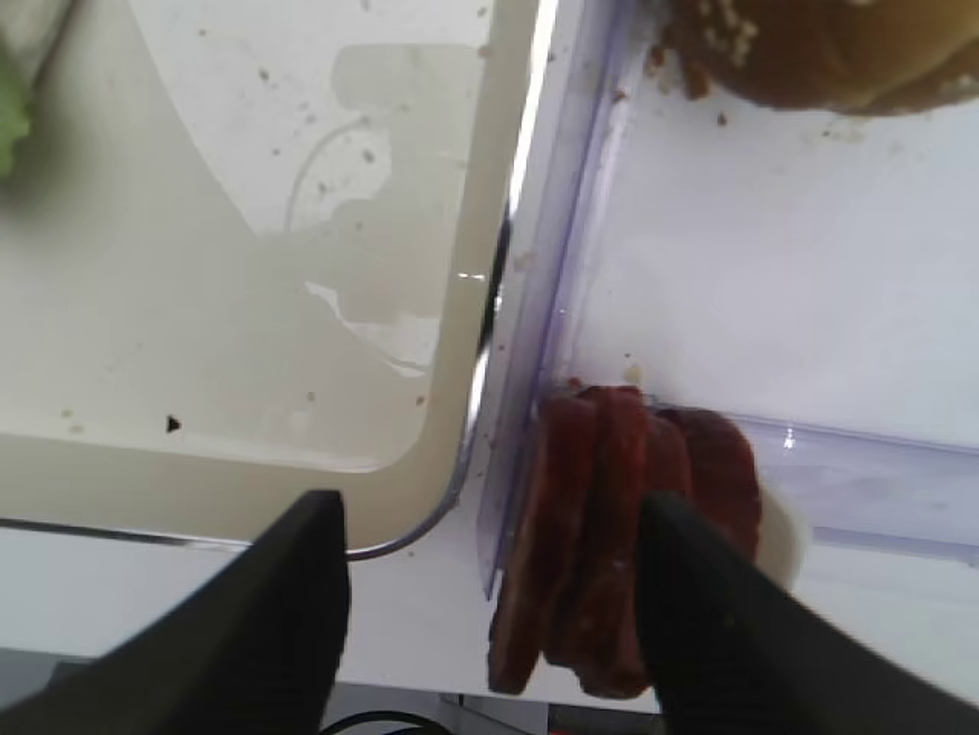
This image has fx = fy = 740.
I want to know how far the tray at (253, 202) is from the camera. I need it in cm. 18 centimeters.
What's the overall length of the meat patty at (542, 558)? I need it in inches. 2 inches.
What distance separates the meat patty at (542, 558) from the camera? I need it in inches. 5 inches.
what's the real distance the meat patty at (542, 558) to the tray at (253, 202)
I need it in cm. 11 centimeters.
